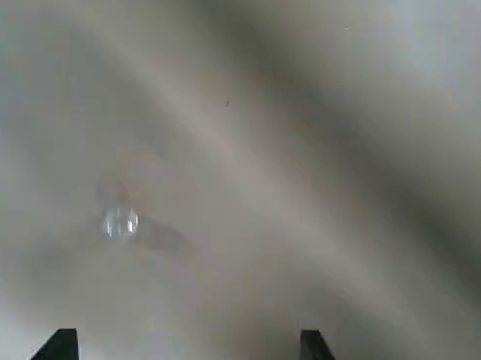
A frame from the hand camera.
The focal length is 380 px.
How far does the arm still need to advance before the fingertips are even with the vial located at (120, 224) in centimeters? 20.7 cm.
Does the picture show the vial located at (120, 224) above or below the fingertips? Above.
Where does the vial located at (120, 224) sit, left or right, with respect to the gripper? Left.
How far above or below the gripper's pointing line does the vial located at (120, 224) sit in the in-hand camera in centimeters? Up 1.3 cm.
